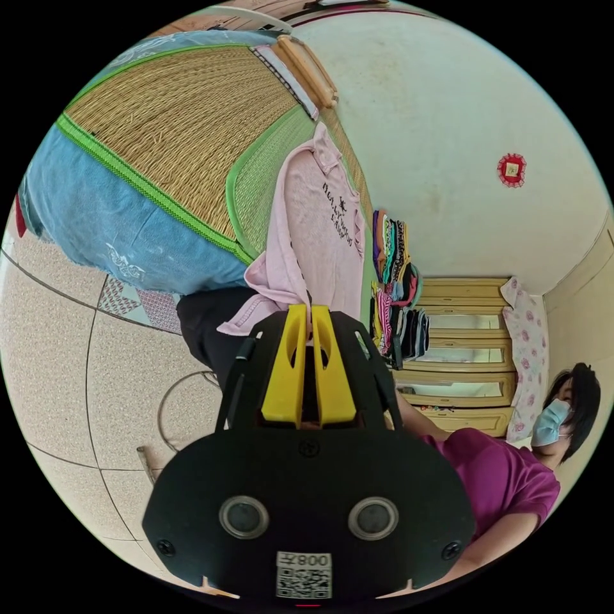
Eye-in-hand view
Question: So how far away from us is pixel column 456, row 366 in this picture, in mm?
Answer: 1868 millimeters

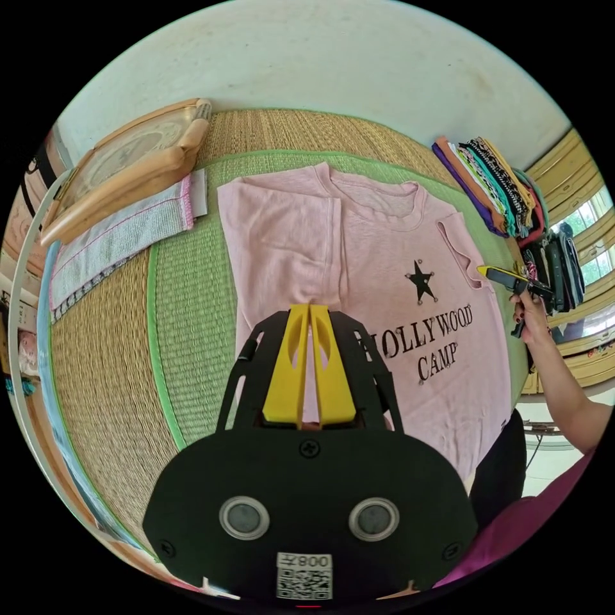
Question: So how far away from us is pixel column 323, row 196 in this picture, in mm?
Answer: 299 millimeters

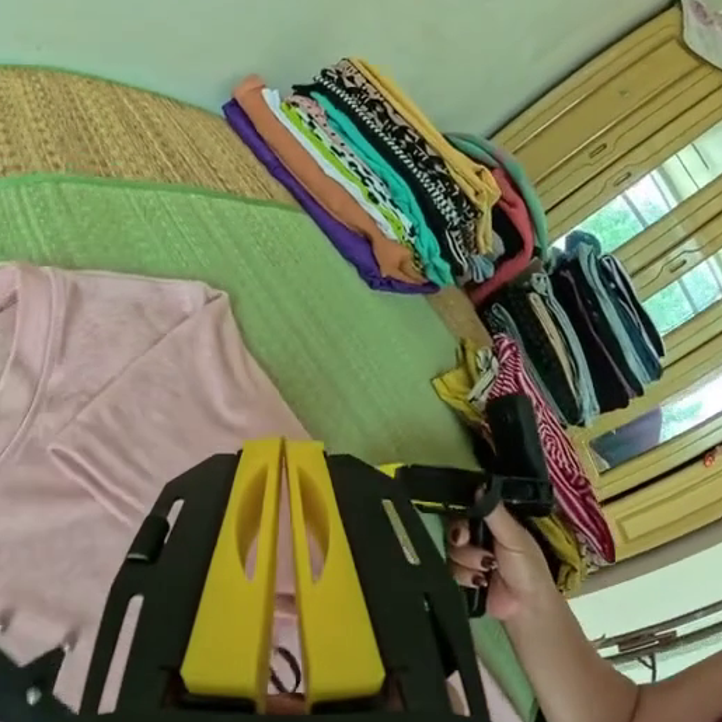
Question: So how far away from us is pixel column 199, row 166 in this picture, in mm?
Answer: 589 millimeters

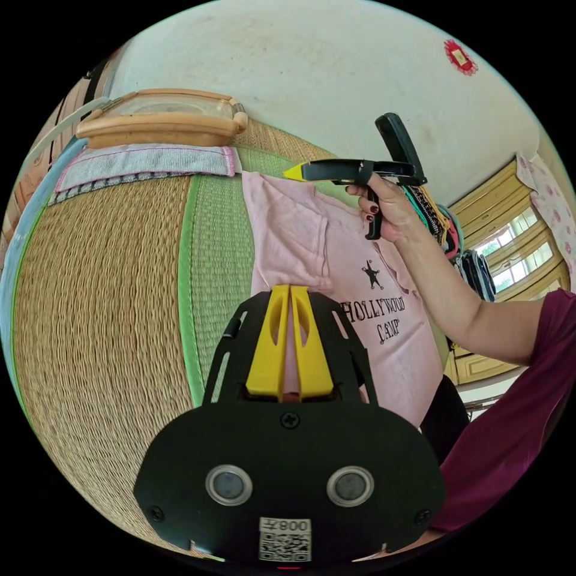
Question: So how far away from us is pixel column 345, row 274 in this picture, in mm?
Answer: 371 millimeters

